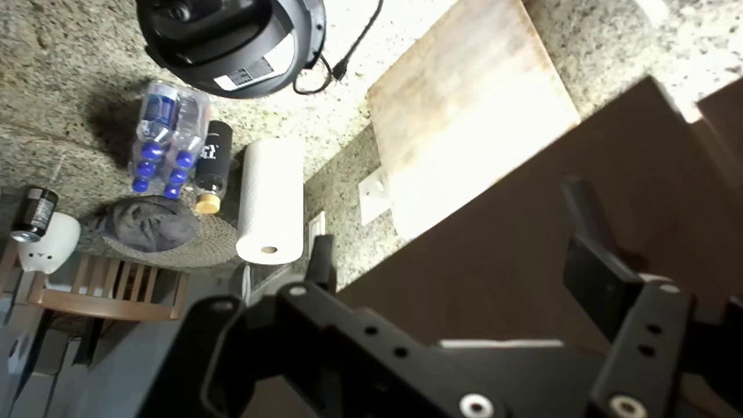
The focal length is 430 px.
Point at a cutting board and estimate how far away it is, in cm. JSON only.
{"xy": [471, 103], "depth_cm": 74.4}
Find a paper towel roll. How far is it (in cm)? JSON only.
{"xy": [271, 193], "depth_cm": 102.8}
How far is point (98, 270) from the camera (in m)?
1.55
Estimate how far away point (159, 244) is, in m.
1.15
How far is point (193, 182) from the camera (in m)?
0.96
